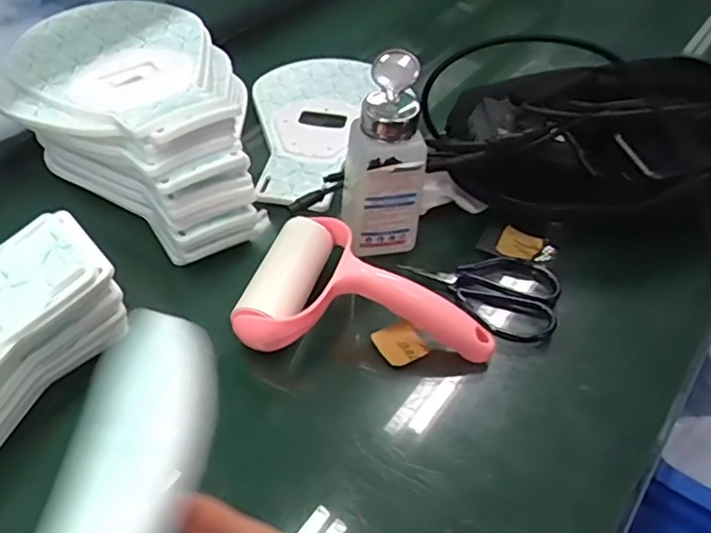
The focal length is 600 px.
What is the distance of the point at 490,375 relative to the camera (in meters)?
0.438

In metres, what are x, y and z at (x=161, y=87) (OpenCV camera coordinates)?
(-0.159, -0.147, 0.482)

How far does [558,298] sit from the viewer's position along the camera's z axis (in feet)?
1.573

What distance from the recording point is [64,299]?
33.4 centimetres

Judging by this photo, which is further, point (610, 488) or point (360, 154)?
point (360, 154)

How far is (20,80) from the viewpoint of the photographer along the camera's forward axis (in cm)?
48.2

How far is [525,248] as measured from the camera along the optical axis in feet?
1.692

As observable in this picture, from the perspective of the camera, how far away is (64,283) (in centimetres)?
33.7

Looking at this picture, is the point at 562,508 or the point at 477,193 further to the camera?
the point at 477,193

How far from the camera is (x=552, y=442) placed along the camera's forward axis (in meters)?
0.405

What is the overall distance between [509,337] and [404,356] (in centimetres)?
7.8

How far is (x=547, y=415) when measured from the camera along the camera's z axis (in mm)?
417

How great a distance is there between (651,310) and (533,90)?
21.9 cm

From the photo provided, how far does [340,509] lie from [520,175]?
29.8 centimetres

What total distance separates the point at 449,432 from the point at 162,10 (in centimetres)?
45.7

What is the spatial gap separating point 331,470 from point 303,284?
0.172m

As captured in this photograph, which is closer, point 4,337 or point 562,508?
point 4,337

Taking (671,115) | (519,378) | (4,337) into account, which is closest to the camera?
(4,337)

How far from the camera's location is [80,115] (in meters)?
0.461

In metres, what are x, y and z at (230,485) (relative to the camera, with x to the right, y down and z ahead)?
(-0.078, 0.136, 0.366)

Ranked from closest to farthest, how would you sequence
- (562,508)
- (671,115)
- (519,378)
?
(562,508) < (519,378) < (671,115)

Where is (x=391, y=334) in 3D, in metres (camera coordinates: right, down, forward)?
(0.025, 0.050, 0.449)

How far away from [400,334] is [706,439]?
0.385m
